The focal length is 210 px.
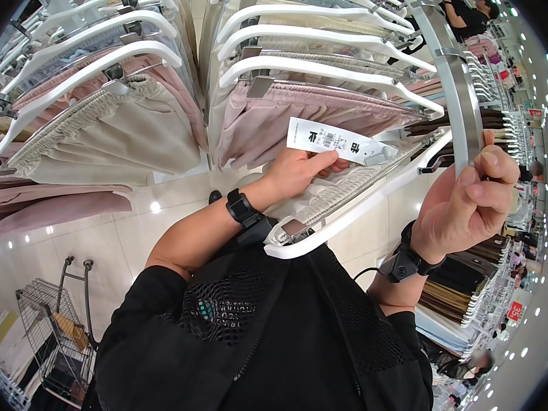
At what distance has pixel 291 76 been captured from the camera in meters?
0.287

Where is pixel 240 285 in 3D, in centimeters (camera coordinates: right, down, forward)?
(-3.8, 9.3, 22.9)

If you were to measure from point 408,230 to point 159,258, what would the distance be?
387 millimetres

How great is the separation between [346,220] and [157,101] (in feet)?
0.942

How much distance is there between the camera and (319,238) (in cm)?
19.1

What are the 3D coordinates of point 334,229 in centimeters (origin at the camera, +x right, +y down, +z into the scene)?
(5.7, 2.3, 19.2)

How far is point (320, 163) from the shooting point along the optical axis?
0.981 ft

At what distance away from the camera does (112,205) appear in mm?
759

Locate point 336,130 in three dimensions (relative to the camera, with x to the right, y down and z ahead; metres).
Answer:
(0.096, -0.114, 0.300)

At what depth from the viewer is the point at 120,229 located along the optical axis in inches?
50.55

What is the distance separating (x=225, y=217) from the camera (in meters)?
0.325

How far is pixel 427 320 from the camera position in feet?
3.978

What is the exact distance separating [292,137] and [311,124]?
0.114ft

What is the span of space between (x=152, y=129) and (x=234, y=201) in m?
0.218

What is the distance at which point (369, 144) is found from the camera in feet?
0.982

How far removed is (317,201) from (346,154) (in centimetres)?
10.0

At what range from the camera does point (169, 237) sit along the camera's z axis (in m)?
0.332
